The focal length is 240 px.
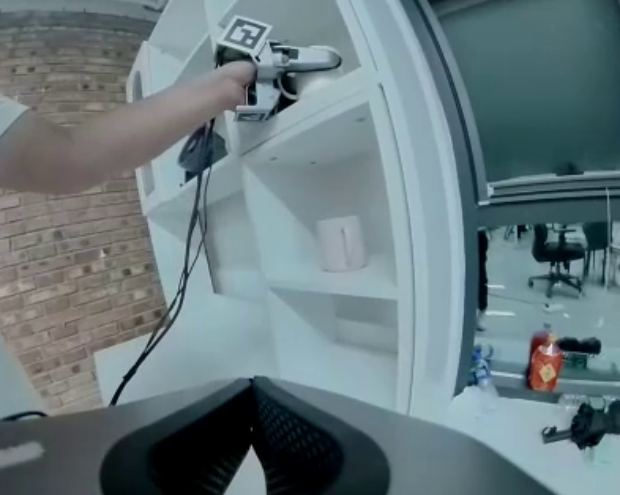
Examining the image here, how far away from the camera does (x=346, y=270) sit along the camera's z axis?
420 millimetres

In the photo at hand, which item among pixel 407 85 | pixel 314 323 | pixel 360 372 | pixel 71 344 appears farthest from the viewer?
pixel 71 344

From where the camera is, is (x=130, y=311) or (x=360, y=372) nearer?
(x=360, y=372)

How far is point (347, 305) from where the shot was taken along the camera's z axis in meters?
0.636

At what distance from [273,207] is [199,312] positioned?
2.624ft

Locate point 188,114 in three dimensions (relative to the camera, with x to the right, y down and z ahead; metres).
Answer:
(-0.162, -0.193, 0.286)

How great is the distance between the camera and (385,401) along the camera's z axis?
1.343ft

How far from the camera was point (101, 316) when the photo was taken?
777mm

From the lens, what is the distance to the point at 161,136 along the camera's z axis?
0.898 ft

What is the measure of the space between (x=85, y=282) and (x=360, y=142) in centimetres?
114.4

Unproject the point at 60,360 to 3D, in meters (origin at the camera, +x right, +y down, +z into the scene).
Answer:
(-1.034, 0.476, 0.599)

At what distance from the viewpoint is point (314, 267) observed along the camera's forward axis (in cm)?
49.5

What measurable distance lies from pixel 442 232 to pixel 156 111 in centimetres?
40.5

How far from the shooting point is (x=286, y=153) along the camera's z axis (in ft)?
1.442

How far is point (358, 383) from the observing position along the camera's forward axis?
0.471 metres

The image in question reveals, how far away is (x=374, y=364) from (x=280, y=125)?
53.4 centimetres

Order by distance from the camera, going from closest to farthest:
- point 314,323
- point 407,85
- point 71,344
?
point 407,85 → point 314,323 → point 71,344

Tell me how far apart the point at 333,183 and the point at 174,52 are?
850 millimetres

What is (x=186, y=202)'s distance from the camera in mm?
803

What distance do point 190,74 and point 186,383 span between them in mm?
855

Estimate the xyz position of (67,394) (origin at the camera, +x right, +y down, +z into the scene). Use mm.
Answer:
(-1030, 648, 585)

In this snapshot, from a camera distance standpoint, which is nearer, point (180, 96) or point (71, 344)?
point (180, 96)

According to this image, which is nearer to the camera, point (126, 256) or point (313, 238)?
point (313, 238)
